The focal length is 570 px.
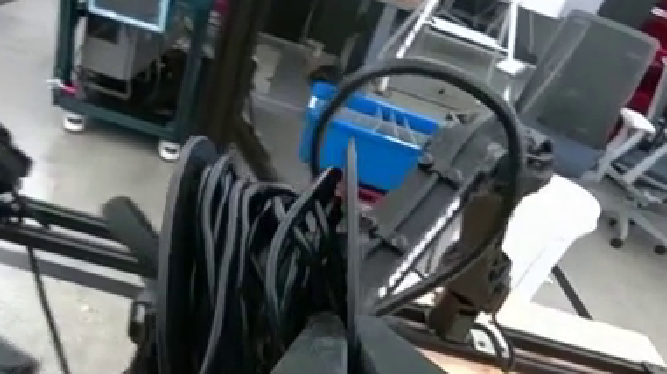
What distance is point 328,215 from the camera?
121 millimetres

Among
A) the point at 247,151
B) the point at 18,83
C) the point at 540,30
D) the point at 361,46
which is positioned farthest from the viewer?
the point at 540,30

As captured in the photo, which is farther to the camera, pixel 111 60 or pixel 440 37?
pixel 440 37

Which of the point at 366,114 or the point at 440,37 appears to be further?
the point at 440,37

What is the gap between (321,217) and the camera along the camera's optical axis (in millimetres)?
121

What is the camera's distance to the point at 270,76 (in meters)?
2.92

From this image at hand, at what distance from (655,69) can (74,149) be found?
3426 mm

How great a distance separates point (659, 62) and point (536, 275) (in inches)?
92.44

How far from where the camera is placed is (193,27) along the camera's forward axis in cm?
240.0

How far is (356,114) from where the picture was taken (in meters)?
2.28

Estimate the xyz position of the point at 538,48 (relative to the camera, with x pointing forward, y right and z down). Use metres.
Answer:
(4.958, 1.692, -1.143)

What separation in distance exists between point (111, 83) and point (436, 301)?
7.538 ft

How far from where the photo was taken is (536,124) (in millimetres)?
3129

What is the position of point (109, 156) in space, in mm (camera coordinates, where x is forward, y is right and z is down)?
(2463, -993, -134)

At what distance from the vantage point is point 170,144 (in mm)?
2605

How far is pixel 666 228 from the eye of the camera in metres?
4.09

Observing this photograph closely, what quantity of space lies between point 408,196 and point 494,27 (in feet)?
16.42

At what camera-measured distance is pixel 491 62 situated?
16.260 ft

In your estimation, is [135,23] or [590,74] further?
[590,74]

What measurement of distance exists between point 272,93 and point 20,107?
1.18 meters

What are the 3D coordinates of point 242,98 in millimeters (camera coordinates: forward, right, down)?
(593, -95, -90)

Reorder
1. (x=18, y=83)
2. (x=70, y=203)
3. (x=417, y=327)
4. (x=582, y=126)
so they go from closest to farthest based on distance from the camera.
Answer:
(x=417, y=327) < (x=70, y=203) < (x=18, y=83) < (x=582, y=126)

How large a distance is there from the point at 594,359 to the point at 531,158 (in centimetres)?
50.3
